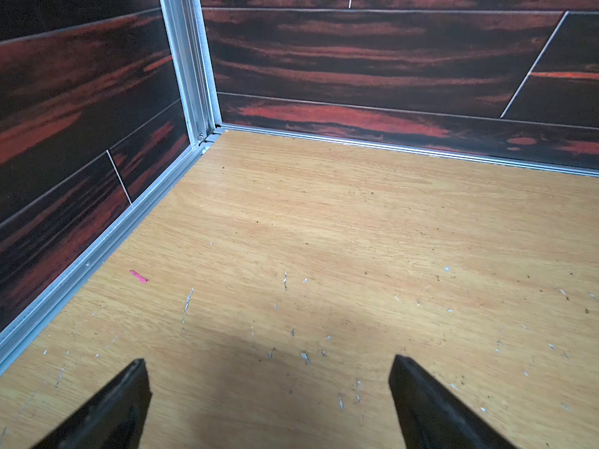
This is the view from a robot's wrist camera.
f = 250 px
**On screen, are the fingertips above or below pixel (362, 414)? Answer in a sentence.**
In the camera image, the fingertips are above pixel (362, 414).

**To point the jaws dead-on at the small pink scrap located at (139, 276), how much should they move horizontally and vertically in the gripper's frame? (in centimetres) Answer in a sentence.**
Aligning the claw with the small pink scrap located at (139, 276) in the gripper's own frame takes 11.9 centimetres left and 5.8 centimetres down.

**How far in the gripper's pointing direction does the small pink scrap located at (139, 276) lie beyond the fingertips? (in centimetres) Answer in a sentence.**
The remaining forward travel before the fingers are even with the small pink scrap located at (139, 276) is 13.0 centimetres.

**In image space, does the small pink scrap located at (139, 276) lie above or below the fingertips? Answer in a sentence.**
In the image, the small pink scrap located at (139, 276) is above the fingertips.

